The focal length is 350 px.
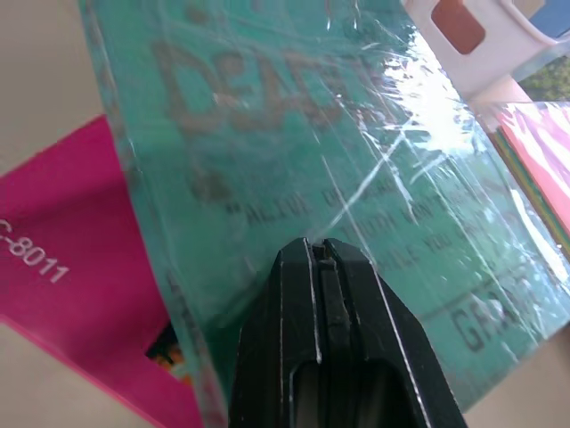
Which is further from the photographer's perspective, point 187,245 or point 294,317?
point 187,245

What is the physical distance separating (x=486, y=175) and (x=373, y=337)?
132 mm

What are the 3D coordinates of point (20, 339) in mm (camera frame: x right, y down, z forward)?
(-87, 42, 115)

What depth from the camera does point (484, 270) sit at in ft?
0.434

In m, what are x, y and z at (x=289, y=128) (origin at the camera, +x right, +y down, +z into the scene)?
(0.003, -0.031, 0.125)

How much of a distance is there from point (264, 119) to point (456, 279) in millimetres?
90

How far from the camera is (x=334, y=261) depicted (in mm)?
83

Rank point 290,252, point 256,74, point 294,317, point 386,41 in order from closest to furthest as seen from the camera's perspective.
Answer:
point 294,317
point 290,252
point 256,74
point 386,41

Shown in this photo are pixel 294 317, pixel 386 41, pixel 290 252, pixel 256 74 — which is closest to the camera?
pixel 294 317

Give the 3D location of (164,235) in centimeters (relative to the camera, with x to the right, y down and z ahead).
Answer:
(-3.2, 0.6, 9.5)

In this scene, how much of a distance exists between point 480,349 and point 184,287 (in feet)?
0.324

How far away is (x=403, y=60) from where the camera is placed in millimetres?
171

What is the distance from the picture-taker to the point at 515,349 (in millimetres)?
122

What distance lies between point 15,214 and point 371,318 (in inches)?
4.31

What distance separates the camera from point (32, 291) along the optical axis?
0.338 feet

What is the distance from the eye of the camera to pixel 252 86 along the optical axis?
128mm

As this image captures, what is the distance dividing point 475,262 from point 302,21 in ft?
0.411

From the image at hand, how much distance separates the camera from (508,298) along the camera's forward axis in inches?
5.15

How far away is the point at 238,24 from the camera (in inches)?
5.43

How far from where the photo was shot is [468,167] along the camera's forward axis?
15.7cm

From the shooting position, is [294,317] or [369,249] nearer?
[294,317]

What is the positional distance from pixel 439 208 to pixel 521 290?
0.045 meters

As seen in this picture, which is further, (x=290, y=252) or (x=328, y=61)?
(x=328, y=61)
